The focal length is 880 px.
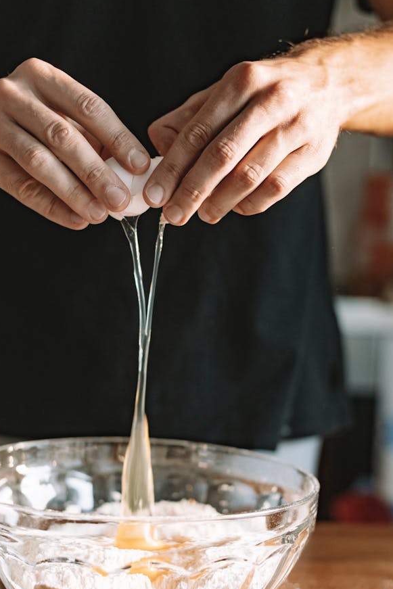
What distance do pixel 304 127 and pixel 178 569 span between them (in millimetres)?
371

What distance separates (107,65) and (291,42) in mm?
226

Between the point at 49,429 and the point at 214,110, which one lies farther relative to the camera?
the point at 49,429

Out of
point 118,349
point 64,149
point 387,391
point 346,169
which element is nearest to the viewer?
point 64,149

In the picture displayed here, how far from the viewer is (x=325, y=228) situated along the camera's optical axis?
1.25m

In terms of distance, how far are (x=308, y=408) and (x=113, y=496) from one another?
1.21 feet

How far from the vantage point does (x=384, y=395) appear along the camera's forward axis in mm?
2448

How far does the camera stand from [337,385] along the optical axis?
4.04 ft

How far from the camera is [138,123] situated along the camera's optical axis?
3.56ft

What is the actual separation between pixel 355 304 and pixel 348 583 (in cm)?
171

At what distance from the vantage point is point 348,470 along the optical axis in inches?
99.6

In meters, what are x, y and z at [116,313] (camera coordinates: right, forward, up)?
(-0.10, 1.09, -0.02)

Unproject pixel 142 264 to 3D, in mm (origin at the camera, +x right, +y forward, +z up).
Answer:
(-67, 1095, 38)

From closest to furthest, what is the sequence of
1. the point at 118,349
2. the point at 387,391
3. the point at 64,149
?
the point at 64,149 → the point at 118,349 → the point at 387,391

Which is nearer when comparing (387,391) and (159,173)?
(159,173)

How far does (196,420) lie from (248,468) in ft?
0.77

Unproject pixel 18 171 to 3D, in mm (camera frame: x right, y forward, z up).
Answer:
(-155, 771, 108)

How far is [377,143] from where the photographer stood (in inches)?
115

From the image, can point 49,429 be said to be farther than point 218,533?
Yes

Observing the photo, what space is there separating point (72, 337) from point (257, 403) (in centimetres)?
25

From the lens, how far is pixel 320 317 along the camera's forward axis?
1223 mm

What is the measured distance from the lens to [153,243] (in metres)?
1.09

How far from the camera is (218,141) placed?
703 mm
